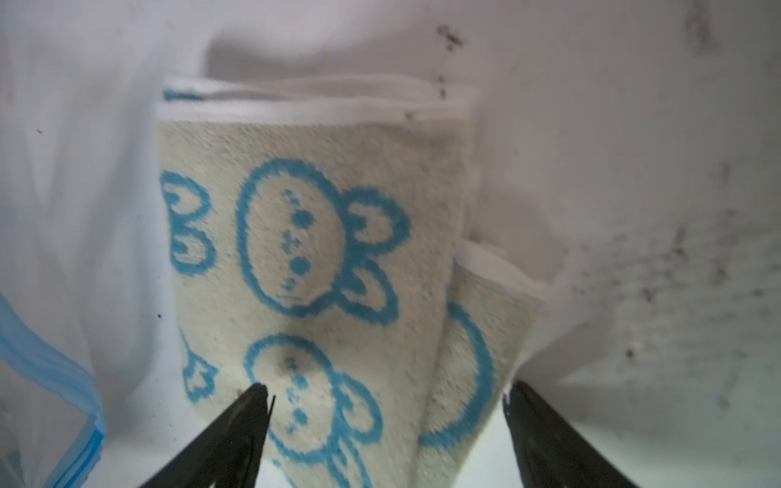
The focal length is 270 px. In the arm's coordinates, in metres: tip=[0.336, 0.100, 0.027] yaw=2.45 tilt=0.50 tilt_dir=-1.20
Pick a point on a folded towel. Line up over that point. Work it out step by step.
Folded towel: at (317, 253)
Where the gripper would land: (405, 371)
Offset right in the image ≈ -0.026 m
Offset up in the image ≈ 0.046 m
Image right, in the arm's axes = (cos(yaw), sin(yaw)) = (cos(2.45), sin(2.45)) = (-0.770, 0.638)
Image up, in the arm's axes = (-sin(yaw), cos(yaw)) = (-0.638, -0.770)
Move = offset right × image right + offset up × image up = -0.026 × (-0.770, 0.638) + 0.046 × (-0.638, -0.770) = (-0.009, -0.052) m
New position = tip + move = (0.336, 0.100) + (-0.009, -0.052) = (0.327, 0.048) m
Length of the move = √((-0.009)² + (-0.052)²) = 0.053 m
Lined up before moving (within 0.02 m)? 0.053 ≥ 0.02, so no
